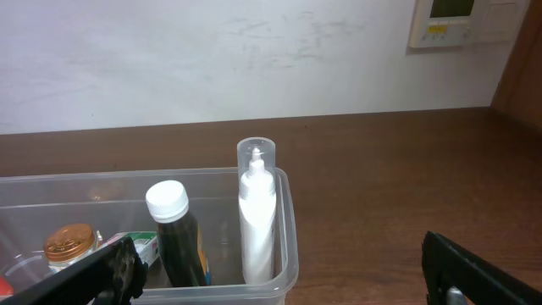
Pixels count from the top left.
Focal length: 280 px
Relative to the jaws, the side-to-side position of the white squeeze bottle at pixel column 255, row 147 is 0.4 inches to the left.
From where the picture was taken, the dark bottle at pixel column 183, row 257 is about 8.3 inches away.
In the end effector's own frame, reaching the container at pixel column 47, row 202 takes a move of 8.8 inches to the left, 3.5 inches down and 6.1 inches forward.
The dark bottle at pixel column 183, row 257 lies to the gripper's left.
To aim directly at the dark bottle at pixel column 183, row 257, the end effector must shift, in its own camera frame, down.
